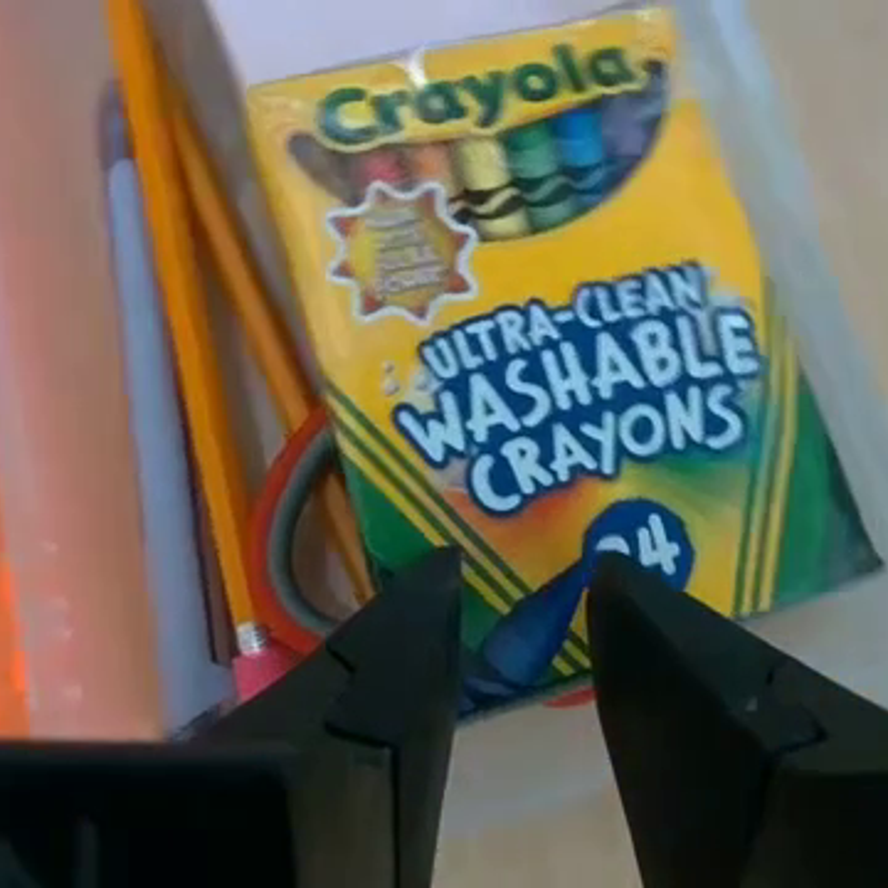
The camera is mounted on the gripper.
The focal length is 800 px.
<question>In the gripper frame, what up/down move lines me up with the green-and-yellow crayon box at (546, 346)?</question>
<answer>0.031 meters up</answer>
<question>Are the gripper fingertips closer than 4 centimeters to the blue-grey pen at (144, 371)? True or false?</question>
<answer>False</answer>
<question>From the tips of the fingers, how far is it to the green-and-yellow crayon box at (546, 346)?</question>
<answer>0.035 meters</answer>
